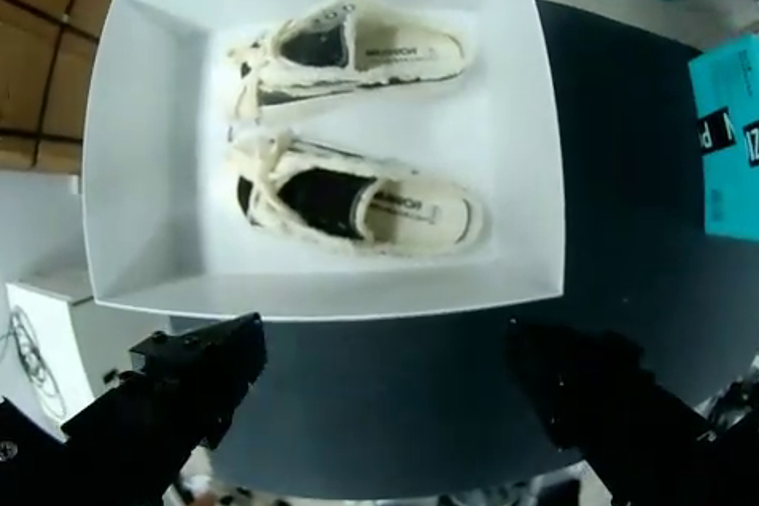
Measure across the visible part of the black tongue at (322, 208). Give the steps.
Actual size ≈ 5.1 cm
Edge pixels: (318, 230), (330, 170)
Size in the image = √((330 - 318)² + (230 - 170)²) = 61 px
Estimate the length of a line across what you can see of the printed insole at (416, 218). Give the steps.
Actual size ≈ 6.1 cm
Edge pixels: (412, 246), (423, 184)
Size in the image = √((423 - 412)² + (246 - 184)²) = 63 px
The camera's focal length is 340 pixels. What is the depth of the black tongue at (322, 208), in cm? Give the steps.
Distance from the camera = focal length × actual size / size in the image = 340 × 5.1 / 61 = 28.4 cm
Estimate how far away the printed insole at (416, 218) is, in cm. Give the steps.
Distance from the camera = focal length × actual size / size in the image = 340 × 6.1 / 63 = 32.9 cm
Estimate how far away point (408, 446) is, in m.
0.351
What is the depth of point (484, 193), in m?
0.343
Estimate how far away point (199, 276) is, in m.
0.325
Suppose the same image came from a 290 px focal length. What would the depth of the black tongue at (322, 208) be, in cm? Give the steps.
Distance from the camera = focal length × actual size / size in the image = 290 × 5.1 / 61 = 24.2 cm
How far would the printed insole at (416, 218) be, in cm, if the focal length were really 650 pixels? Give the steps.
Distance from the camera = focal length × actual size / size in the image = 650 × 6.1 / 63 = 62.9 cm
